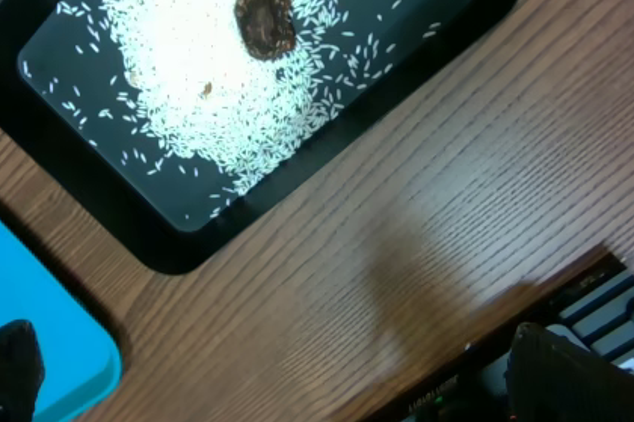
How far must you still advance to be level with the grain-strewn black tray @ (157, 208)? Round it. In the gripper's forward direction, the gap from the tips to the grain-strewn black tray @ (157, 208) measures 9 inches.
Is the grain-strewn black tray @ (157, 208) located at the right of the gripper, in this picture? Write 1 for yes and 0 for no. 0
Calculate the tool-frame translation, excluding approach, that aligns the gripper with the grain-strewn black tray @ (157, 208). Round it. Aligning the claw with the grain-strewn black tray @ (157, 208) in the gripper frame takes 3 inches left and 4 inches down.
